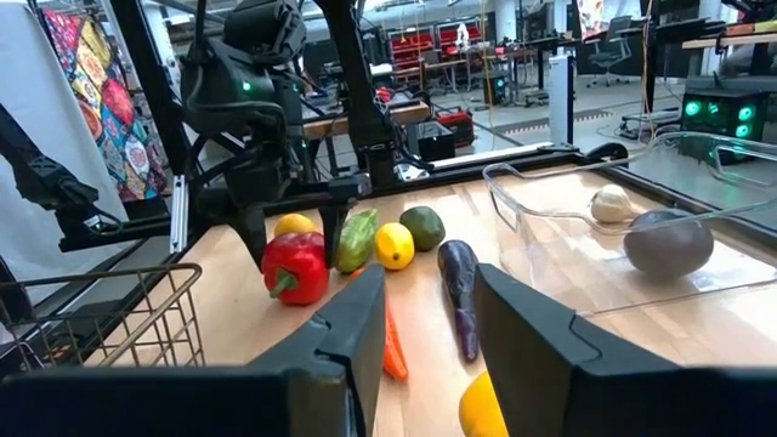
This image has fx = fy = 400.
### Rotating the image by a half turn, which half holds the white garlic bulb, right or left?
Left

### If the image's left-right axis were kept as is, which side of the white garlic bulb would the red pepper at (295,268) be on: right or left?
Left

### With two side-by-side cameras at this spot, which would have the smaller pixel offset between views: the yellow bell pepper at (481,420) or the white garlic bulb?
The white garlic bulb

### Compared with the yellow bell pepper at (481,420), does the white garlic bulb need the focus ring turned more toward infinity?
Yes

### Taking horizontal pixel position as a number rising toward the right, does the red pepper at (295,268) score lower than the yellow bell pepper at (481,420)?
Yes

